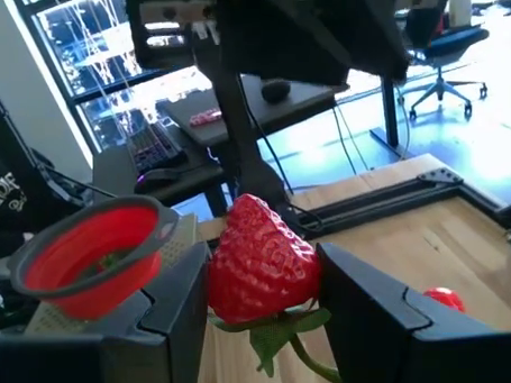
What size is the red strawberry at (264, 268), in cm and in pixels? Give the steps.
True size ≈ 3.2 cm
Endpoints: (264, 202), (264, 316)
Apparent size = 316 - 202 = 114 px
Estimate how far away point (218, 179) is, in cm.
96.8
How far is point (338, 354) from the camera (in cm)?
8.6
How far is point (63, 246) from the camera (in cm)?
51.5
